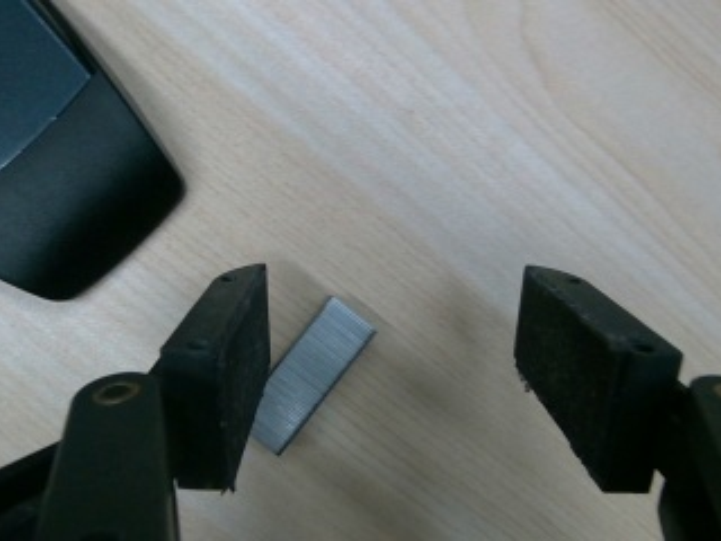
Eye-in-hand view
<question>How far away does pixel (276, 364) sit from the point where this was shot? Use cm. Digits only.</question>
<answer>11.4</answer>
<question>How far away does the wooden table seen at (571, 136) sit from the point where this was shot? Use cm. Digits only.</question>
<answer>12.4</answer>
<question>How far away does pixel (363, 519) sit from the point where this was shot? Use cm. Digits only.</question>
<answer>11.5</answer>
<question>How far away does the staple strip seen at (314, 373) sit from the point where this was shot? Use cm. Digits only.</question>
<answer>11.2</answer>
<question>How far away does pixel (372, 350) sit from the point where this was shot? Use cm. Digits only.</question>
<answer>11.7</answer>
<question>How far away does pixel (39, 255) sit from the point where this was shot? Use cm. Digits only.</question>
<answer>9.9</answer>
